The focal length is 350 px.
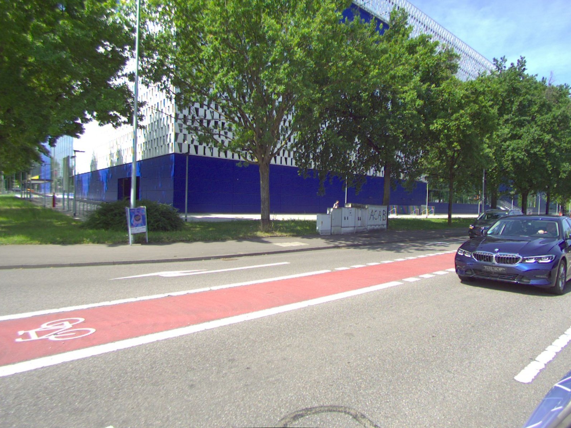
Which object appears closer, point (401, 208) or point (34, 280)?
point (34, 280)

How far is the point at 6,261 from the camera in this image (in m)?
8.72

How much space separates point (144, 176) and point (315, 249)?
25.0 meters

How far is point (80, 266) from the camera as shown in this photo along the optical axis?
8843 mm

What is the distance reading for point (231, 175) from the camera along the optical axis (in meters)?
32.0

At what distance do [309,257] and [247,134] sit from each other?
6.29 metres

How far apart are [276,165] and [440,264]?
2638 centimetres

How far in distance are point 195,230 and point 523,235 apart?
13.1 meters

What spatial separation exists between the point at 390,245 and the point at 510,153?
24.5 meters

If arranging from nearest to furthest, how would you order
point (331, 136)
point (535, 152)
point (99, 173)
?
point (331, 136), point (535, 152), point (99, 173)

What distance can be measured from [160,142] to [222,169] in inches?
223

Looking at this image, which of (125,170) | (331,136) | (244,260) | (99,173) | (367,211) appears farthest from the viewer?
(99,173)

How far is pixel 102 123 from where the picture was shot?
1534 cm

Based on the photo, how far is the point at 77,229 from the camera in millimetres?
16092

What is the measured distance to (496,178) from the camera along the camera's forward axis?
3600 cm

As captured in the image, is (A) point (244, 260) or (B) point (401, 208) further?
(B) point (401, 208)

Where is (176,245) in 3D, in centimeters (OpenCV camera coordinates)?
(-393, 108, 1271)

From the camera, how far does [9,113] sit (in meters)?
14.4

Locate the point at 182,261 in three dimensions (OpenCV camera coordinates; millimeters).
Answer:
(-2970, 1319, 10239)

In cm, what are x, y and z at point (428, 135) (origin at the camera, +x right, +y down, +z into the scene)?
(979, -517, 2439)

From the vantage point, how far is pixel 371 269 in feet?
30.2

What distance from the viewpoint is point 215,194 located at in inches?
1222

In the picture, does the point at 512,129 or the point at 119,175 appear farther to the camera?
the point at 119,175
